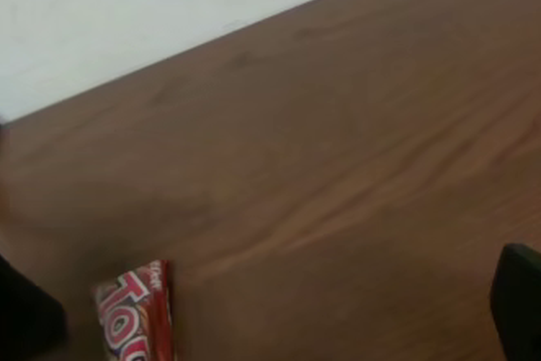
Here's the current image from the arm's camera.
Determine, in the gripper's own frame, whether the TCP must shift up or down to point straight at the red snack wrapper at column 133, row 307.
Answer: down
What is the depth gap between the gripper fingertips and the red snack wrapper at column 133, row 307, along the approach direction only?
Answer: 0.147 metres
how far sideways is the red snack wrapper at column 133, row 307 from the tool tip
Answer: left by 0.046 metres
